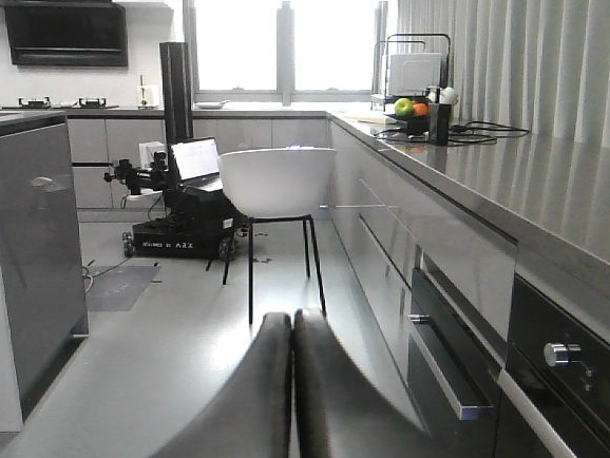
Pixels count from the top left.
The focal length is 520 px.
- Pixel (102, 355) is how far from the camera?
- 6.6 feet.
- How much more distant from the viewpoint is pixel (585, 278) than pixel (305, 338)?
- 1.8 feet.
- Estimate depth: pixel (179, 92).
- 10.0 feet.
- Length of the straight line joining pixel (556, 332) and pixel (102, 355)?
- 5.6 feet.
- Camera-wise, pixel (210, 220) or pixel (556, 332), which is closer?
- Pixel (556, 332).
